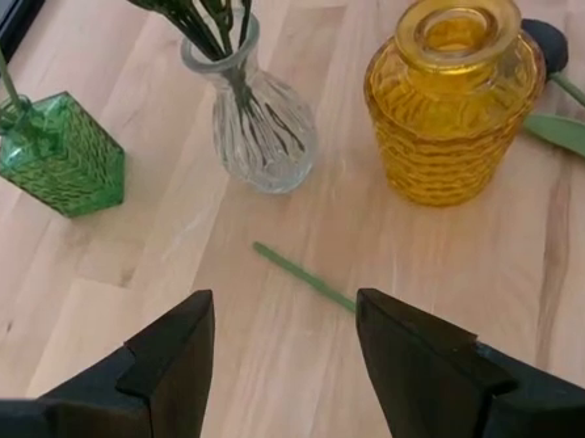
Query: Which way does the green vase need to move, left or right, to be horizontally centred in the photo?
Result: Right.
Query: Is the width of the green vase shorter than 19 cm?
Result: Yes.
